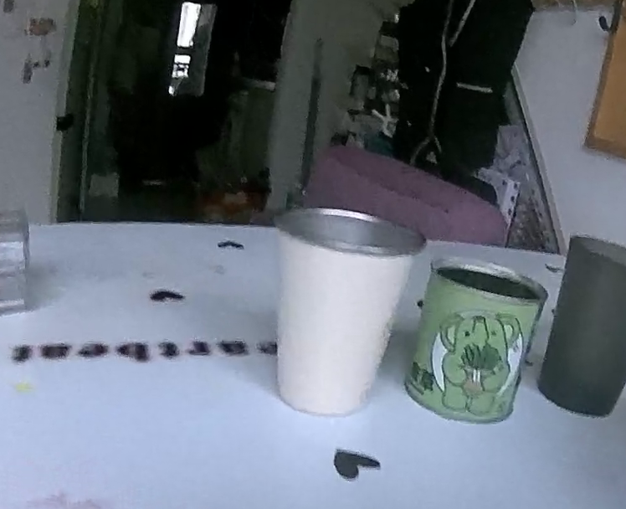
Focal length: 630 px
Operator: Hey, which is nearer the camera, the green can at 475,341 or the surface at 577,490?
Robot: the surface at 577,490
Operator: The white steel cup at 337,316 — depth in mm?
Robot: 320 mm
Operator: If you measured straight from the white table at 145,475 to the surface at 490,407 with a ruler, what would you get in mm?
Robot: 206 mm
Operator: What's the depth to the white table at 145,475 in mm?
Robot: 268 mm
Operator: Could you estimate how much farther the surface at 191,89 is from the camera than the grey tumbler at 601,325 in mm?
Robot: 3971 mm
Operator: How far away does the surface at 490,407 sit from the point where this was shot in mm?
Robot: 356 mm
